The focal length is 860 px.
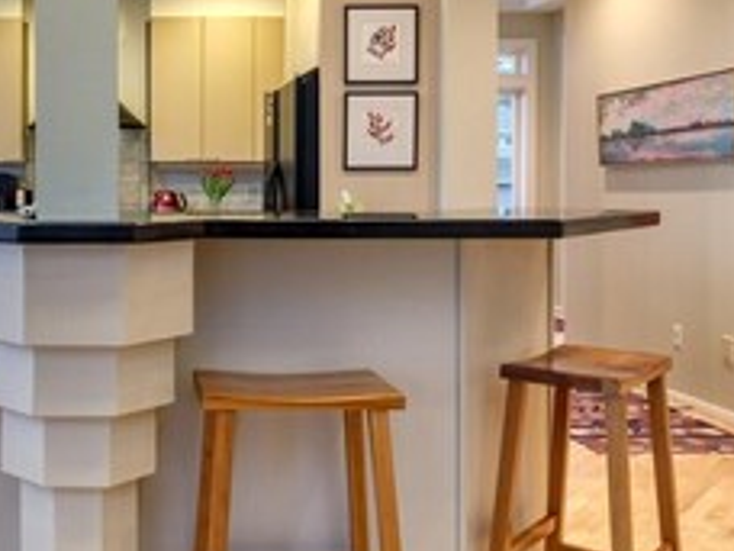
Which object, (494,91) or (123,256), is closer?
(123,256)

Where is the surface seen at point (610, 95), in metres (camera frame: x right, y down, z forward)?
(1.30, -1.06, 5.44)

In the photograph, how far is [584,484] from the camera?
11.6 feet

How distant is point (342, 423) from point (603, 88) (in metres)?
4.11

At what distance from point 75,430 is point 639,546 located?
207cm

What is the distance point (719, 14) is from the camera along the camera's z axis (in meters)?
4.62

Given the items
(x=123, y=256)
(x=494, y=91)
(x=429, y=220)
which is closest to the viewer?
(x=123, y=256)

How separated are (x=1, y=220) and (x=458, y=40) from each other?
11.3ft

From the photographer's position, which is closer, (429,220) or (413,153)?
(429,220)

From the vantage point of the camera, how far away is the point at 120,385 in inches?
60.8

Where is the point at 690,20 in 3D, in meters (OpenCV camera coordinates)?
(1.52, -1.30, 4.81)

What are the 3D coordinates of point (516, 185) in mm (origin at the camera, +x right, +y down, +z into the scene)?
(1285, -890, 8814)

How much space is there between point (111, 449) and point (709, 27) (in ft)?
13.2

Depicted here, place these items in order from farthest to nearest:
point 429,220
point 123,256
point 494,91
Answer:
point 494,91
point 429,220
point 123,256

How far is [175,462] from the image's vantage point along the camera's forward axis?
187 centimetres

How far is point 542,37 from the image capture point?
8.46 metres

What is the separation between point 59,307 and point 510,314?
1107 mm

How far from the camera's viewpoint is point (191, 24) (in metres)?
5.81

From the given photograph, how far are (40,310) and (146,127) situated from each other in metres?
4.58

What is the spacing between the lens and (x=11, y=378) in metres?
1.52

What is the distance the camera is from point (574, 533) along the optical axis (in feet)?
10.0

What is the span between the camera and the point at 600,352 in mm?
2301
